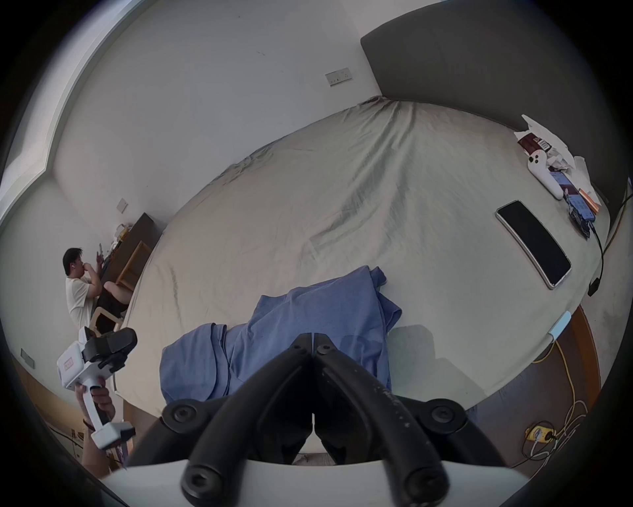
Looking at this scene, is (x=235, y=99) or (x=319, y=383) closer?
(x=319, y=383)

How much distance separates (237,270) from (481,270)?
1.455ft

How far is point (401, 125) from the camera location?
52.9 cm

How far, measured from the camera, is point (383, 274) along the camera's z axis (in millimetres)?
245

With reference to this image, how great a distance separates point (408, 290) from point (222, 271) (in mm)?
397

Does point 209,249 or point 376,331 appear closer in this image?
point 376,331

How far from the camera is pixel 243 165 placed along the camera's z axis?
3.545ft

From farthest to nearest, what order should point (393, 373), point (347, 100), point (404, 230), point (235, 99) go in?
point (347, 100) > point (235, 99) > point (404, 230) > point (393, 373)

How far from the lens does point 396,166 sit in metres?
0.388

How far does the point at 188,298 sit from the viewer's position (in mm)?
415

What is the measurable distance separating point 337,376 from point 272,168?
0.816m

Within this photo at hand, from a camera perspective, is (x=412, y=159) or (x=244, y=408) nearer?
(x=244, y=408)

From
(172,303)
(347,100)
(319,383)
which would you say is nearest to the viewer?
(319,383)

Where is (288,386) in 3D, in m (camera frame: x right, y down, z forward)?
(-0.011, 0.052, 0.062)

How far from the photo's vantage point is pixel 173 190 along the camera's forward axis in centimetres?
123.6

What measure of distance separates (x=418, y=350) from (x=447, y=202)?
24.9 centimetres

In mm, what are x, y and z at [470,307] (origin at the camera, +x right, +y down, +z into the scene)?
(184, 63, 169)

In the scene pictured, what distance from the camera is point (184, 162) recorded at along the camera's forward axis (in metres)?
1.110

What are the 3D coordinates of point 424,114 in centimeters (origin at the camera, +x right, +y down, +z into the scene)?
(44.2, -57.1, 54.5)

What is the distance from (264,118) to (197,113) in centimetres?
50.2

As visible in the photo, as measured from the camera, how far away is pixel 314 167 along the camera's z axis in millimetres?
561

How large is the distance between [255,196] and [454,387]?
0.695 meters

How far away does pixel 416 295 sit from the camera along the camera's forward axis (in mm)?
209
